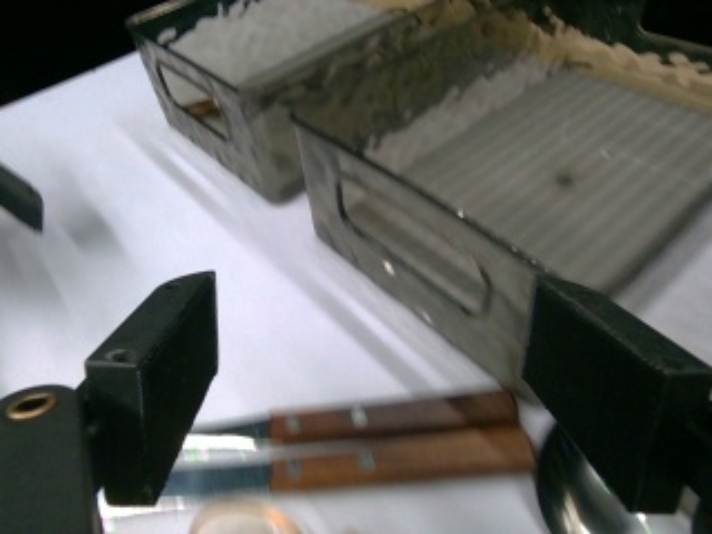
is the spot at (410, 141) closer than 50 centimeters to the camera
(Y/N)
Y.

